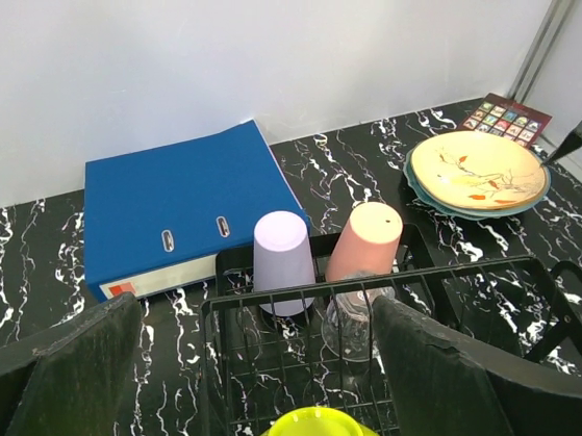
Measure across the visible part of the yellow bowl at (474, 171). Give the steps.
Actual size ≈ 20.0 cm
Edge pixels: (413, 170), (545, 170)
Size in the image = 545 − 413 = 132 px
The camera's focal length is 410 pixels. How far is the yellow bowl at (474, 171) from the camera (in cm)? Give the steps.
Distance = focal length × actual size ÷ size in the image = 410 × 20.0 ÷ 132 = 62.1 cm
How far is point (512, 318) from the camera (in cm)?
54.7
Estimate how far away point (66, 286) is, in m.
0.625
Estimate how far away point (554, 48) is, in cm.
77.3
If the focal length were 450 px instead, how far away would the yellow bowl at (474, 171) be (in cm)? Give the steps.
Distance = focal length × actual size ÷ size in the image = 450 × 20.0 ÷ 132 = 68.2 cm
